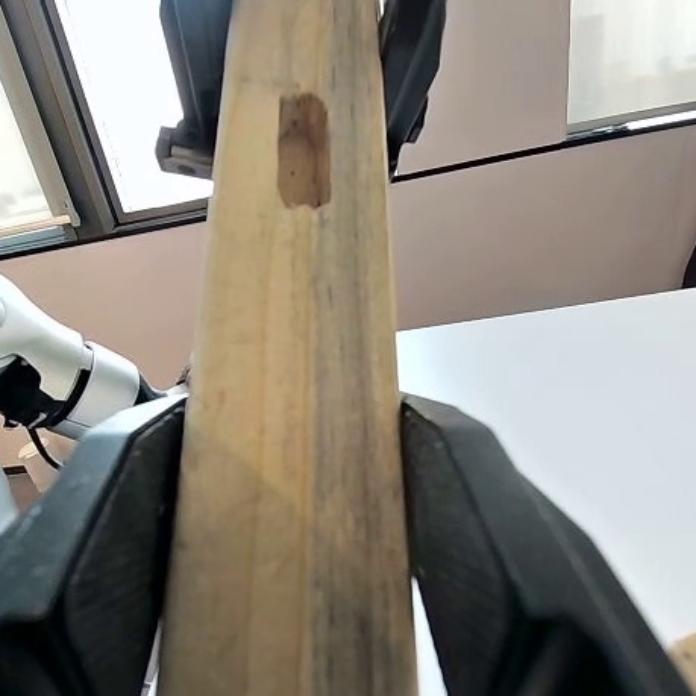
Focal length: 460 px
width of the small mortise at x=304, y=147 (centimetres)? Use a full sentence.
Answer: A gripper closing on the small mortise at x=304, y=147 needs an opening of about 1.2 centimeters.
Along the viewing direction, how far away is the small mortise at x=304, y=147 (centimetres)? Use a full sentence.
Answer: The estimated depth of the small mortise at x=304, y=147 from the camera is 11.1 centimeters.
